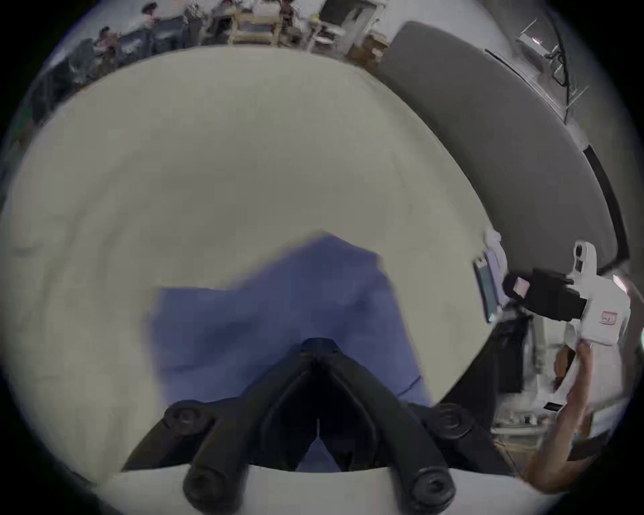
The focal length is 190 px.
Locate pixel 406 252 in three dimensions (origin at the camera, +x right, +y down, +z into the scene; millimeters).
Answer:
(132, -10, 282)

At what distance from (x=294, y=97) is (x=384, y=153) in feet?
0.835

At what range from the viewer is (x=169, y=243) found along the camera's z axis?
0.529ft

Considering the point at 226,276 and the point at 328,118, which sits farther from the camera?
the point at 328,118

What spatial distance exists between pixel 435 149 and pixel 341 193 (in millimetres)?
540

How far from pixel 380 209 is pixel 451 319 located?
23.2 centimetres

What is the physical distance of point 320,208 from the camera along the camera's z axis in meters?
0.248

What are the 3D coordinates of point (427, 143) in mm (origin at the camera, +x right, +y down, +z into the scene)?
(365, -399, 519)

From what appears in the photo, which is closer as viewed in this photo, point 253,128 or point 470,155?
point 253,128

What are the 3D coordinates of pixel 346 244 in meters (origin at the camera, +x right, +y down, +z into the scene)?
(0.032, -0.018, 0.243)

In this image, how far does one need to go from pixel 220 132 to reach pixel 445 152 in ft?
2.463

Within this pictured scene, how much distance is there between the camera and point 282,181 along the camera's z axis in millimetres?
242

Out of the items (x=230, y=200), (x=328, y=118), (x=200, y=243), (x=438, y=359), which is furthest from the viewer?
(x=328, y=118)

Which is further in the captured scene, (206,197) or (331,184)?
(331,184)

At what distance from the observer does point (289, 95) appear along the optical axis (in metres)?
0.344

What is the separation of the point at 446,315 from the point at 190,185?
1.424ft

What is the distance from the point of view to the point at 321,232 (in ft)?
0.771

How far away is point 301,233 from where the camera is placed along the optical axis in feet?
0.735

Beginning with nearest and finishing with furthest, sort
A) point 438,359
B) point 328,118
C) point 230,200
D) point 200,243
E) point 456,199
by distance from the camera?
point 200,243 → point 230,200 → point 438,359 → point 328,118 → point 456,199

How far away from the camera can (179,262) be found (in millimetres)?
160

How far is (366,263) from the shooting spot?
244 millimetres

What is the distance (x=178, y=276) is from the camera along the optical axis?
155 millimetres

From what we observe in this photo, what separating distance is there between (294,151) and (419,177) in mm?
302
